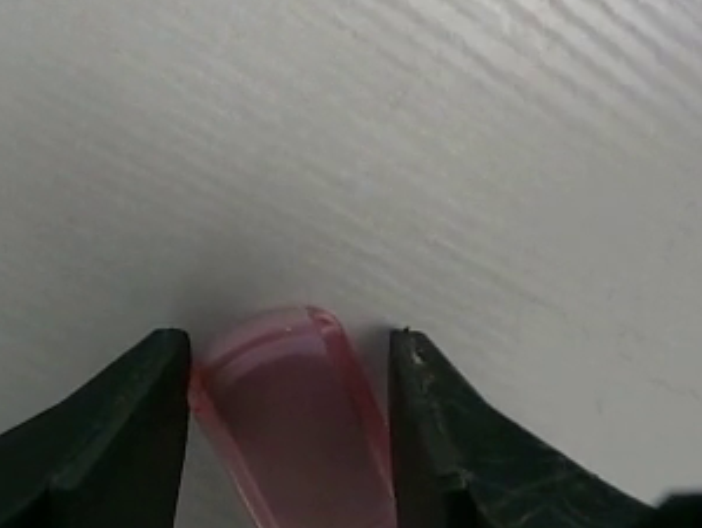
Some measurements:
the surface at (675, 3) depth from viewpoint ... 14.2 centimeters
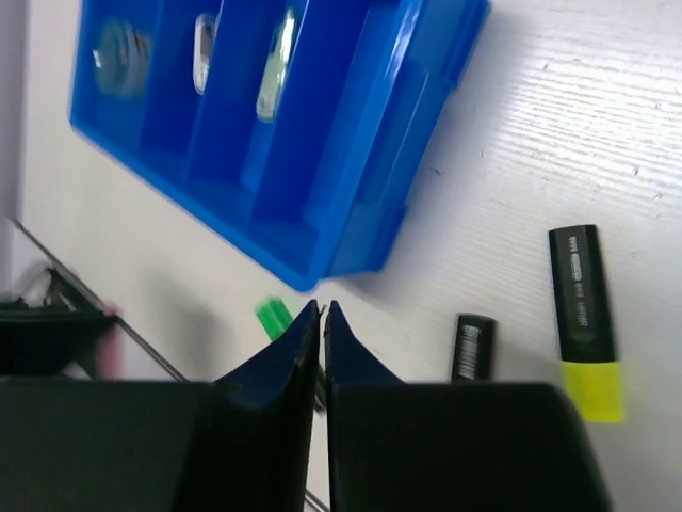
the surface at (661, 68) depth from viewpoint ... 20.4 centimeters
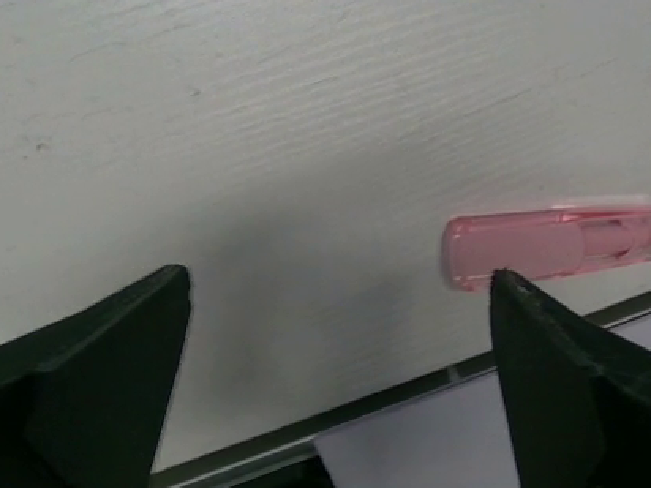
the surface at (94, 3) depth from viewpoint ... 19.6 centimeters
